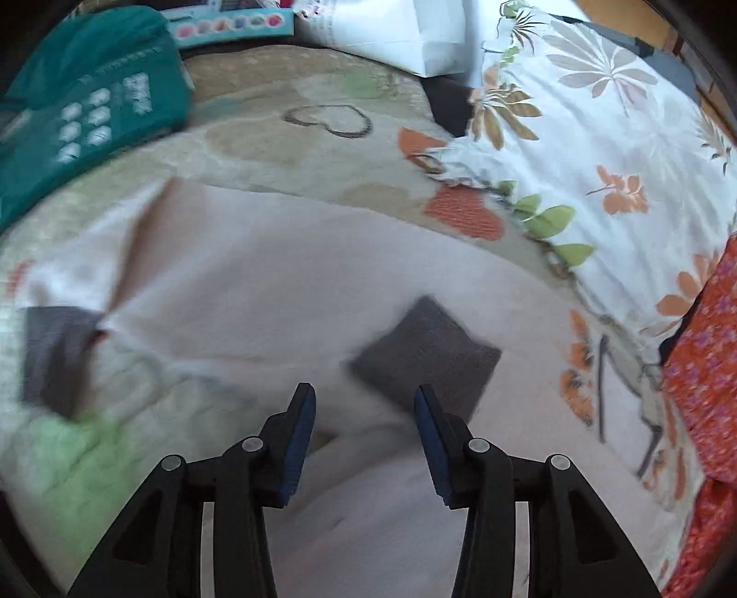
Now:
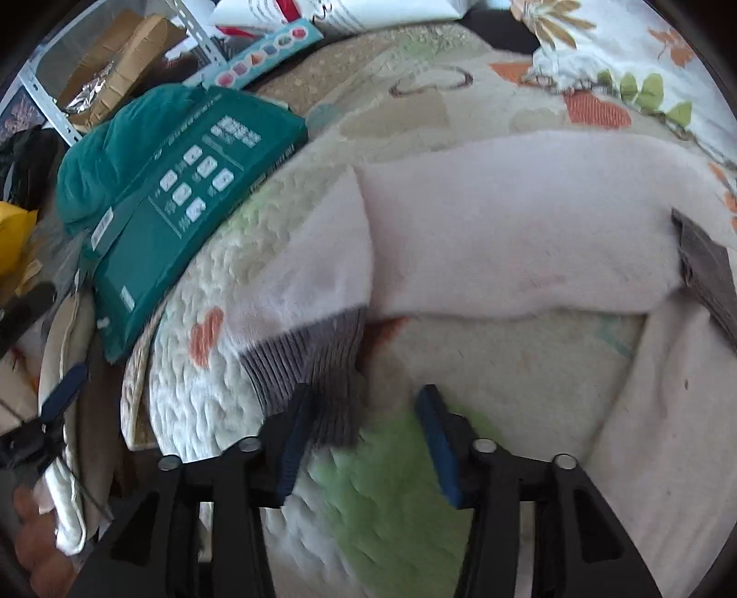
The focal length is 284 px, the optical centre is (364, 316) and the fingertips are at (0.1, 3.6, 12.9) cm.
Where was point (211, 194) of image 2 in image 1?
[87, 143]
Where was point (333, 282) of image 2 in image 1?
[92, 280]
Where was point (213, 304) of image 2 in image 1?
[36, 250]
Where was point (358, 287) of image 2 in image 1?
[100, 294]
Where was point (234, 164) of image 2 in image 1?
[117, 124]
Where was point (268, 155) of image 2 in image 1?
[139, 130]
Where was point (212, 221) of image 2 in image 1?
[71, 170]
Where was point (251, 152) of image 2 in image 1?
[135, 119]
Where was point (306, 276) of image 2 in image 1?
[76, 267]
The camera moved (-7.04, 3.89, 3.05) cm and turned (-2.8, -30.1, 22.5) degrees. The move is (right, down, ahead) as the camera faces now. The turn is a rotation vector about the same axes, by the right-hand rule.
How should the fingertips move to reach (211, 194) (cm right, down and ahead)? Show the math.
Match in image 1: (87, 143)
Lens distortion: too large to triangulate
Depth ≈ 22.3 cm
Right of the camera ≈ -14.5 cm
Down from the camera ≈ -11.6 cm
Offset = (right, down, depth) - fingertips = (-14.5, -11.6, 22.3) - (0.1, 3.6, 12.9) = (-14.6, -15.2, 9.4) cm
Between the fingers? no
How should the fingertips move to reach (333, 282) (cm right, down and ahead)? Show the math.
Match in image 1: (92, 280)
Lens distortion: too large to triangulate
Depth ≈ 14.3 cm
Right of the camera = (x - centre x) · depth / focal length = (333 - 364) · 14.3 / 284 = -1.6 cm
Down from the camera = (y - centre y) · depth / focal length = (282 - 316) · 14.3 / 284 = -1.7 cm
Offset = (right, down, depth) - fingertips = (-1.6, -1.7, 14.3) - (0.1, 3.6, 12.9) = (-1.7, -5.3, 1.4) cm
Between the fingers? no
